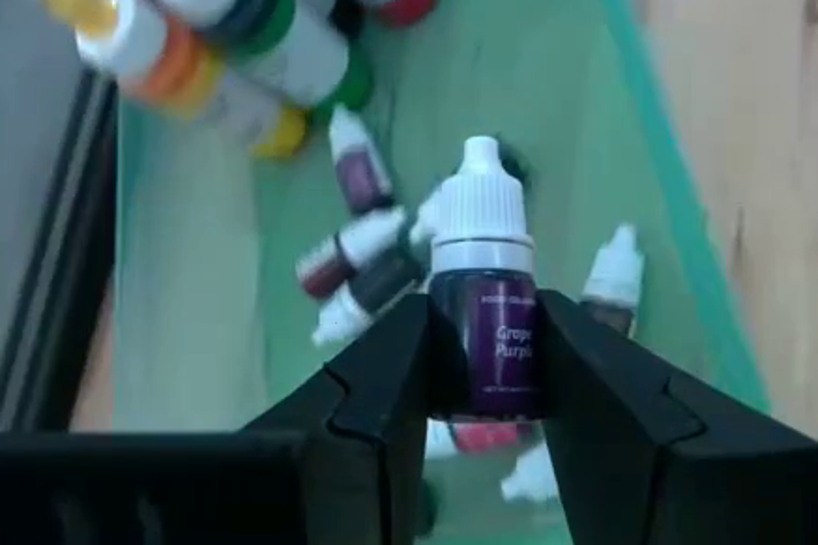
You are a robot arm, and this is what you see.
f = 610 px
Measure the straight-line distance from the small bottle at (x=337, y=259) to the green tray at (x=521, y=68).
About 4.0 inches apart.

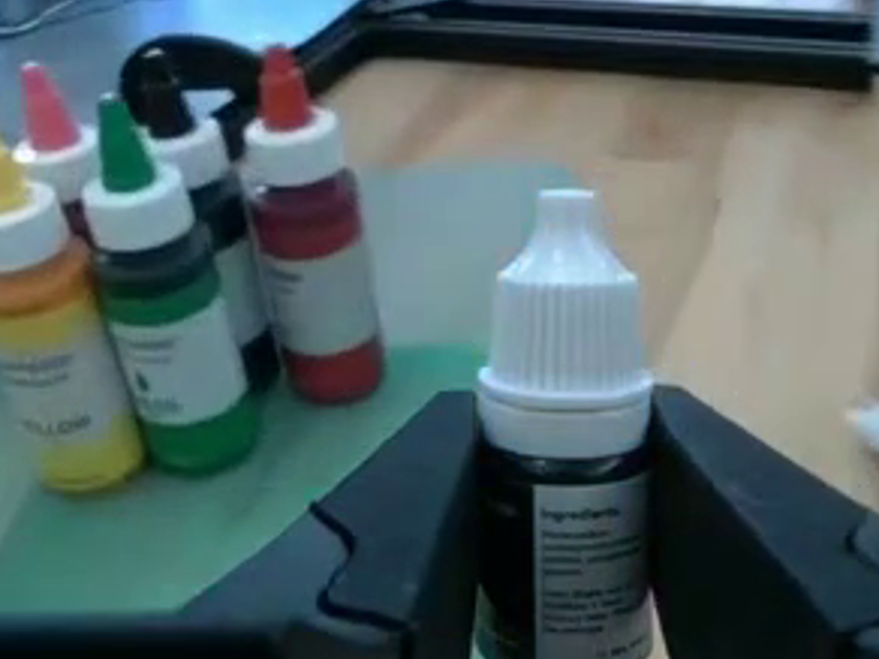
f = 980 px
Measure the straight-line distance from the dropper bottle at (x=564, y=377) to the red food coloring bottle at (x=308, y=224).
About 8.4 inches apart.

